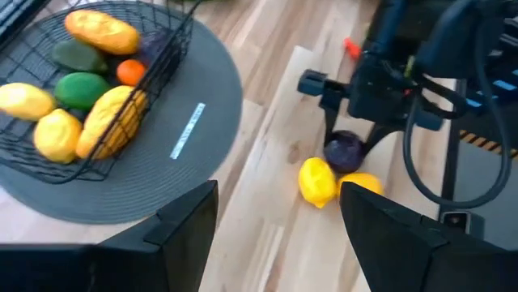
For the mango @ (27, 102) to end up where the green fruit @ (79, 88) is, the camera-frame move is 5.8 centimeters to the right, 2.0 centimeters up and 1.3 centimeters forward.
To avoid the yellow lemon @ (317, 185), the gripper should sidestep left.
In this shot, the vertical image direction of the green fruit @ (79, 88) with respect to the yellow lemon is up.
